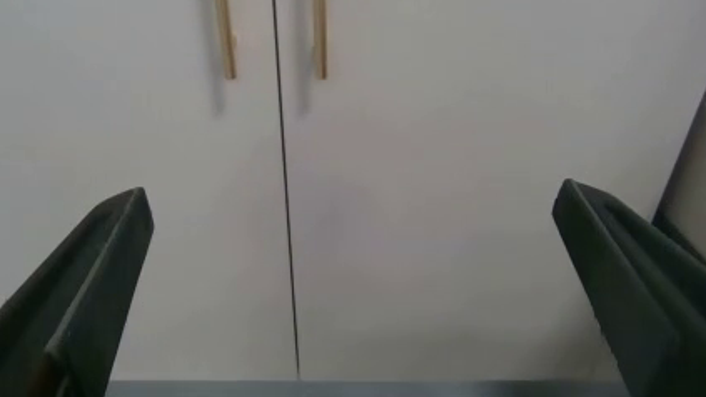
### Estimate how far from the lens the shut cupboard doors at (x=292, y=120) is.
(A) 326 millimetres
(B) 883 millimetres
(C) 536 millimetres
C

### depth from camera for the spot at (x=142, y=142)
(A) 279 millimetres
(B) 535 millimetres
B

### Give the depth of the spot at (x=301, y=312) relative to the camera.
(A) 1299 millimetres
(B) 689 millimetres
B

### Estimate the real-world distance between the spot at (x=142, y=142) and the shut cupboard doors at (x=292, y=120).
(A) 152 millimetres
(B) 487 millimetres
(C) 869 millimetres
(D) 272 millimetres
A

### Which sits closer to the camera, the spot at (x=192, y=206) or the spot at (x=161, y=327), in this frame?
(A) the spot at (x=192, y=206)
(B) the spot at (x=161, y=327)
A

### What depth would a depth sensor at the camera report for the spot at (x=297, y=354)?
(A) 733 millimetres
(B) 1295 millimetres
A

### Less than 1000 millimetres from the camera: is that where the spot at (x=631, y=44) is?
(A) Yes
(B) No
A

### Need depth of the spot at (x=388, y=52) from the camera.
(A) 318 millimetres
(B) 505 millimetres
B

